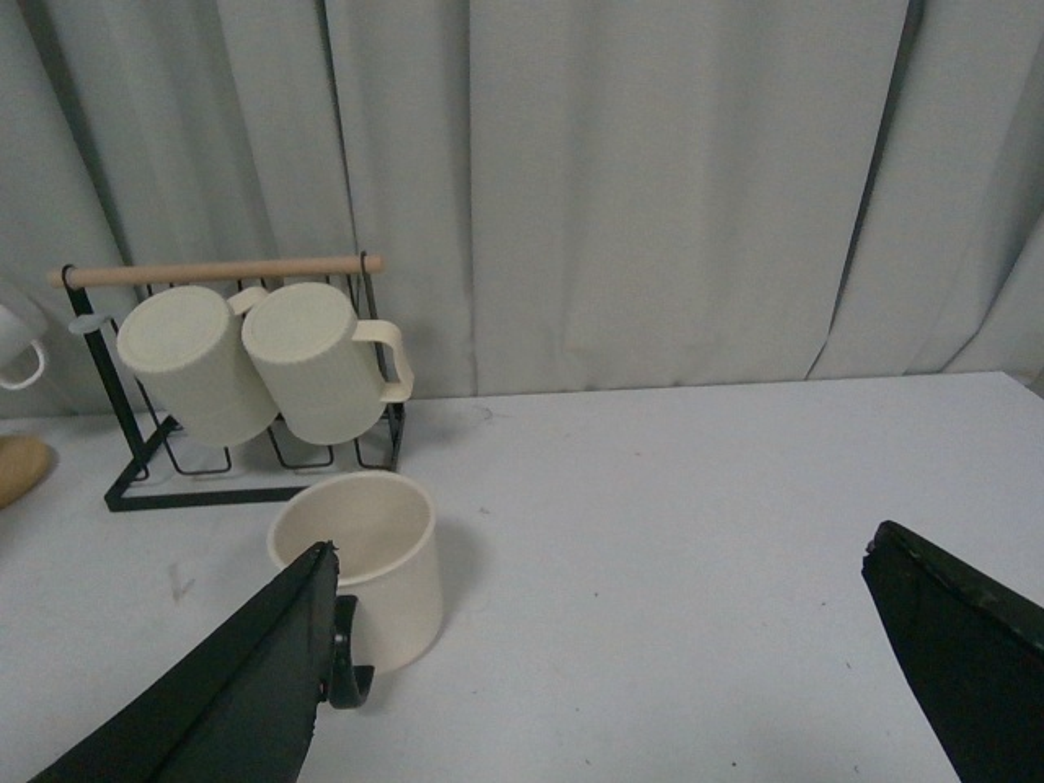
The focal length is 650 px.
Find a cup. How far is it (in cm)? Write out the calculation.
Location: (376, 514)
Endpoints: (317, 485), (436, 636)
Apparent size = sqrt((436 - 317)**2 + (636 - 485)**2) = 192 px
Physical size ~ 11.7 cm
Distance = focal length * physical size / apparent size = 650 * 11.7 / 192 = 39.6 cm
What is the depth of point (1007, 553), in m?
0.450
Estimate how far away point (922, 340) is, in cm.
62.5
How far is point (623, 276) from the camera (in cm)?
56.5
